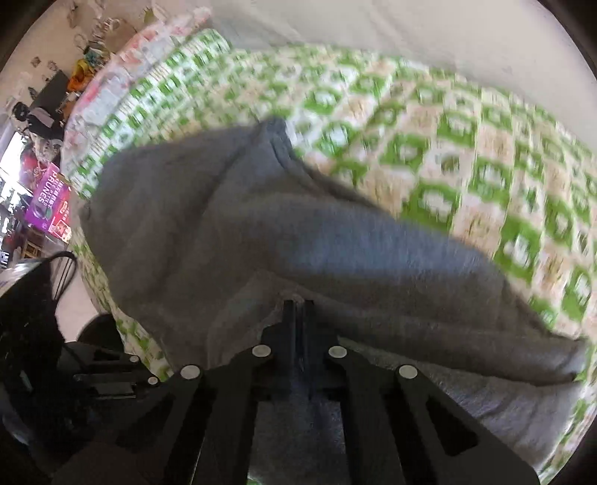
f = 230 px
Question: How far into the scene is the spot at (205, 311), counting from the camera? Use m.
Answer: Approx. 0.156 m.

Question: Which one is farther, camera-wise: the spot at (268, 306) or the spot at (319, 119)?
Answer: The spot at (319, 119).

Question: How far back from the lens is the spot at (406, 311)? Use m.
Answer: Approx. 0.112 m.

